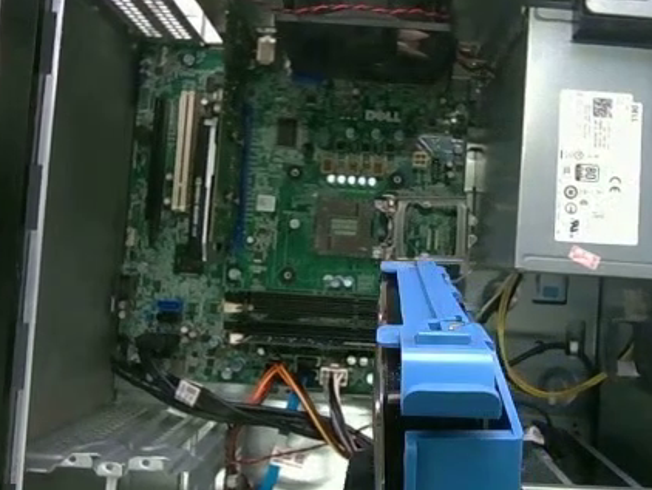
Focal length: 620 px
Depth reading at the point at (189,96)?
44.9 centimetres

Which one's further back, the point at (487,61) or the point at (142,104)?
the point at (142,104)

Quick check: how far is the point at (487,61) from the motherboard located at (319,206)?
15.5 centimetres

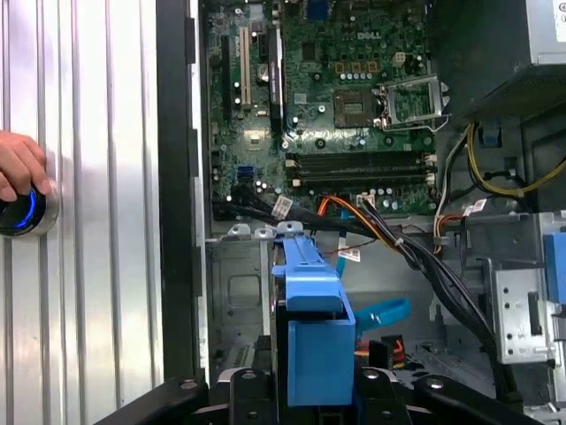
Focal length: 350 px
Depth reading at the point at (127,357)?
38.7 centimetres

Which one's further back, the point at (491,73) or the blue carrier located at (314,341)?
the point at (491,73)

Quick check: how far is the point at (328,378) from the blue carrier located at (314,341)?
1.3 centimetres

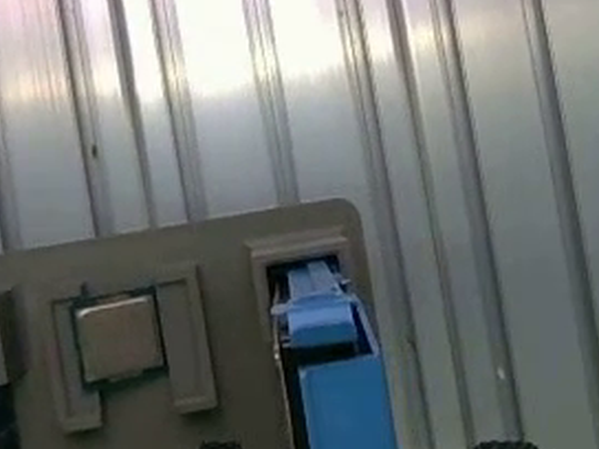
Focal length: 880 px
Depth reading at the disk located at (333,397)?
22.2 centimetres

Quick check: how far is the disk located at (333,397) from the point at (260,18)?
20.8 centimetres

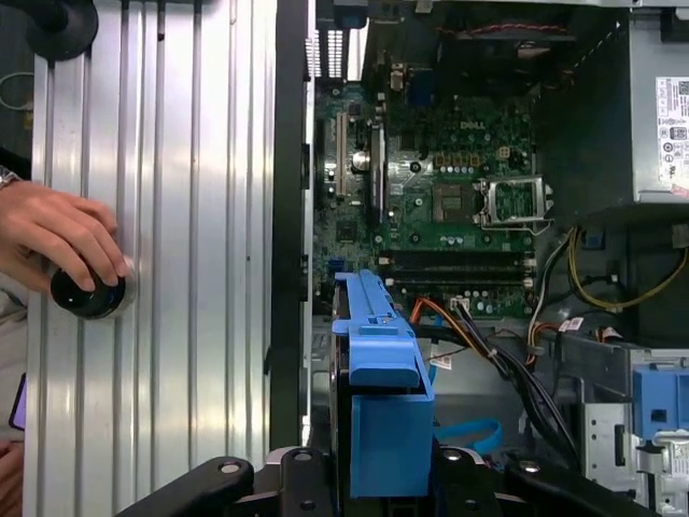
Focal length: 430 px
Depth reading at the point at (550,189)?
42.0 centimetres

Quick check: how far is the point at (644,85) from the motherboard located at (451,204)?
18.6 centimetres

